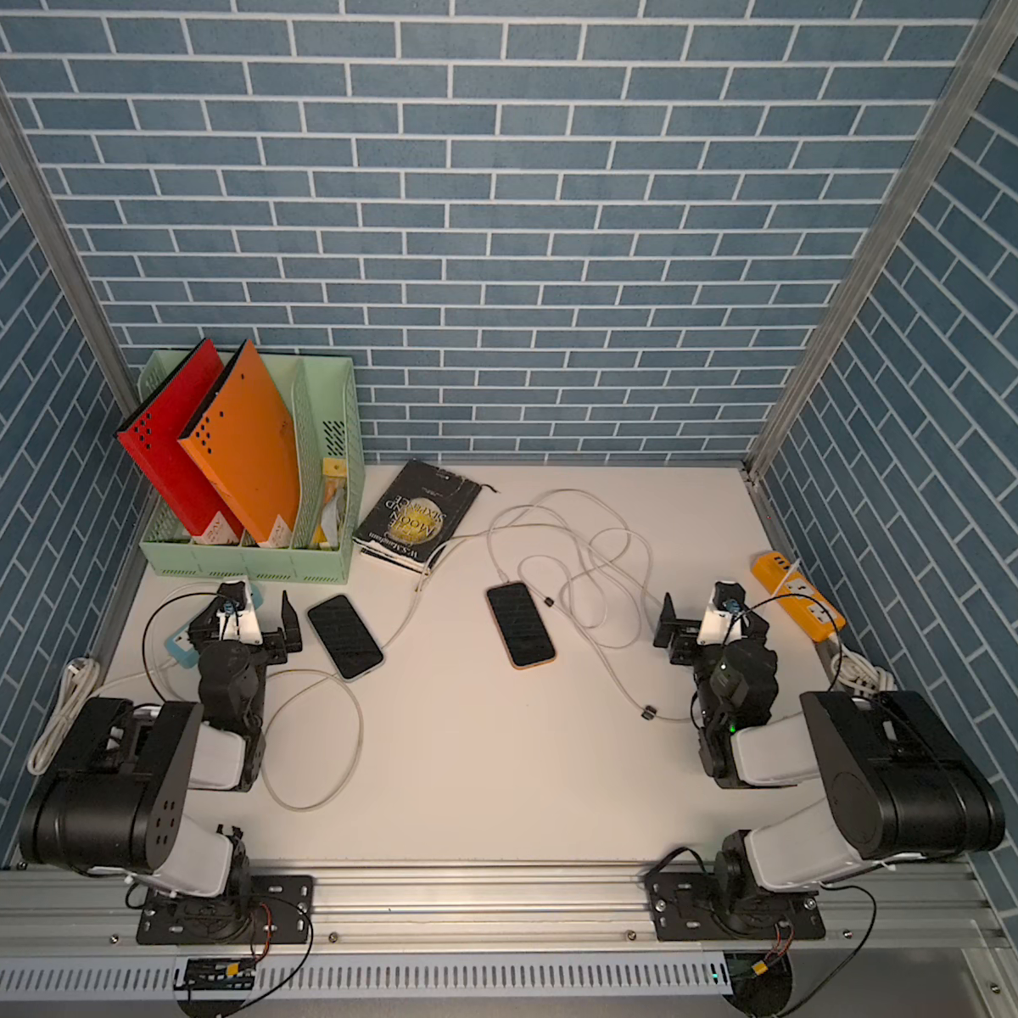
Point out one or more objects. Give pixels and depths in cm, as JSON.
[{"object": "orange folder", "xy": [251, 418], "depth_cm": 98.4}, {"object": "red folder", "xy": [148, 438], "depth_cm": 87.6}, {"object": "aluminium base rail", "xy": [875, 911], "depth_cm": 68.0}]
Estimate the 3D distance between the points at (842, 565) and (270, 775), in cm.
95.4
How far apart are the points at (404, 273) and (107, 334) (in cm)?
50.4
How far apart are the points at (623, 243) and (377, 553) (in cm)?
62.2
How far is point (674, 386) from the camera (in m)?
1.13
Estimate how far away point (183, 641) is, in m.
0.96
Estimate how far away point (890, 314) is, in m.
0.92
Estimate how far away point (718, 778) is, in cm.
71.3
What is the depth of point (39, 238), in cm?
89.0
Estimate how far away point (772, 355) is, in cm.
108.1
